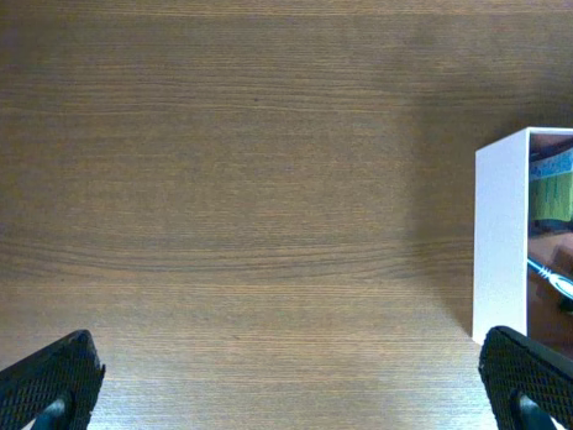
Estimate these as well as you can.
What's the lateral misalignment of the toothbrush relative to the jaws?
A: left: 249 millimetres
B: right: 249 millimetres
B
What's the remaining forward stroke to the toothbrush?
A: 232 millimetres
B: 136 millimetres
A
